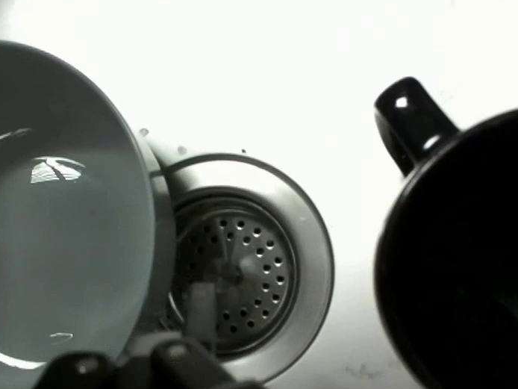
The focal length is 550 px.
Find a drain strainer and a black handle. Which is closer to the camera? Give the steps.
Drain strainer: pixel (236, 255), depth ~ 27.7 cm
Black handle: pixel (415, 127), depth ~ 16.9 cm
Compare the depths: 16.9 < 27.7
Closer to the camera: black handle
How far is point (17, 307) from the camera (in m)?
0.30
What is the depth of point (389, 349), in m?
0.26
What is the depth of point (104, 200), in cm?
29.5
